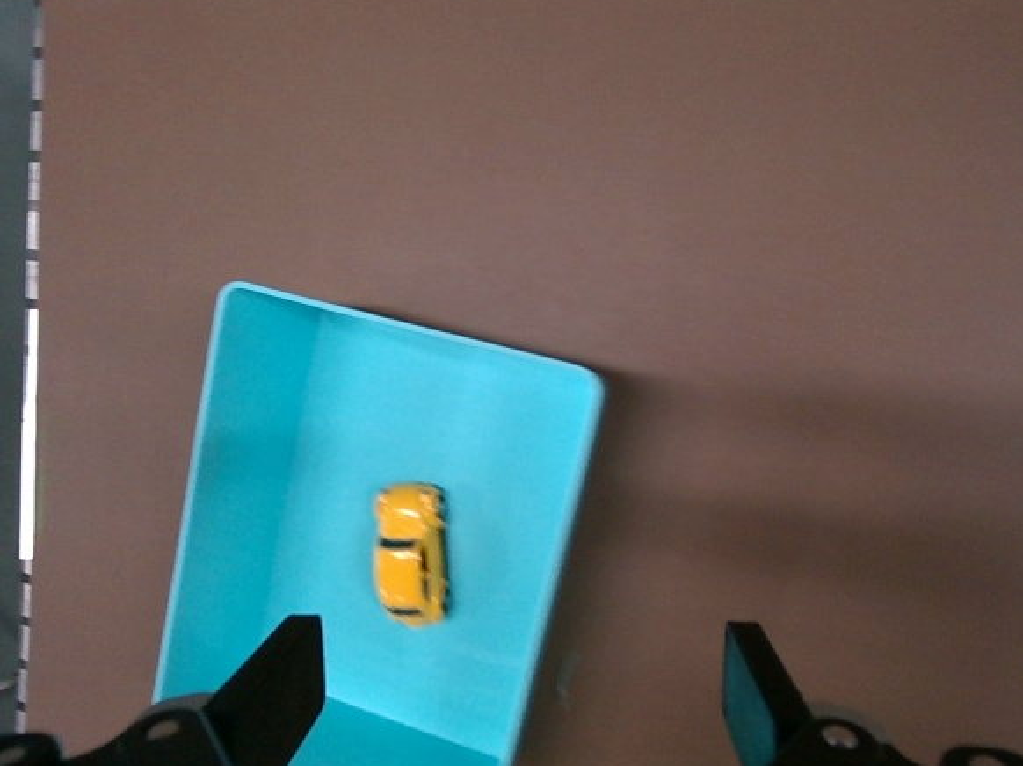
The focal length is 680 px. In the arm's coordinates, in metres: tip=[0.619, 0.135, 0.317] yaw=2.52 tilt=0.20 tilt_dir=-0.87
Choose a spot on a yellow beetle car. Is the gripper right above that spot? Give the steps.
Yellow beetle car: pixel (412, 584)
Spot straight below the gripper: (640, 473)
Offset right in the picture ≈ -0.159 m
Offset up in the picture ≈ -0.076 m
Picture right, in the arm's axes = (cos(yaw), sin(yaw)) = (cos(2.52), sin(2.52)) = (-0.813, 0.582)
Picture up, in the arm's axes = (-sin(yaw), cos(yaw)) = (-0.582, -0.813)
Move = offset right * picture right + offset up * picture up = -0.159 * (-0.813, 0.582) + (-0.076) * (-0.582, -0.813) = (0.173, -0.031) m
Target = tip + move = (0.619, 0.135) + (0.173, -0.031) = (0.792, 0.104) m
Distance to move = sqrt(0.173^2 + (-0.031)^2) = 0.176 m
Lined up (within 0.02 m)? 0.176 >= 0.02, so no
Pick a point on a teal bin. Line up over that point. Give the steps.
Teal bin: pixel (334, 403)
Spot straight below the gripper: (640, 473)
Offset right in the picture ≈ -0.227 m
Offset up in the picture ≈ 0.051 m
Picture right, in the arm's axes = (cos(yaw), sin(yaw)) = (cos(2.52), sin(2.52)) = (-0.813, 0.582)
Picture up, in the arm's axes = (-sin(yaw), cos(yaw)) = (-0.582, -0.813)
Move = offset right * picture right + offset up * picture up = -0.227 * (-0.813, 0.582) + 0.051 * (-0.582, -0.813) = (0.155, -0.174) m
Target = tip + move = (0.619, 0.135) + (0.155, -0.174) = (0.774, -0.039) m
Distance to move = sqrt(0.155^2 + (-0.174)^2) = 0.233 m
Lined up before the move (within 0.02 m)? 0.233 >= 0.02, so no
